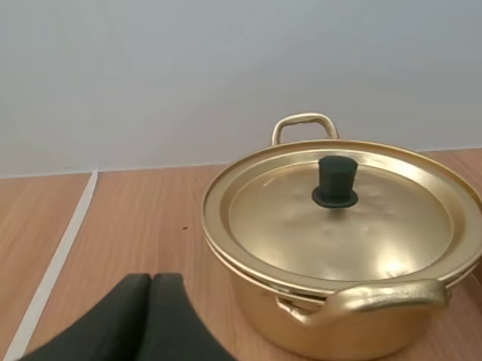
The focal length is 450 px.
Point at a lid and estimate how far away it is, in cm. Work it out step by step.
Pixel: (317, 216)
Endpoints: (223, 172), (468, 270)
Apparent size = sqrt((468 - 223)**2 + (270 - 172)**2) = 264 px
True size ~ 16.1 cm
Depth = focal length * true size / apparent size = 450 * 16.1 / 264 = 27.4 cm
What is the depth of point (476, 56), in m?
0.430
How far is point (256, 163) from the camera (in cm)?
32.8
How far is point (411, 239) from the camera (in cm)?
24.7
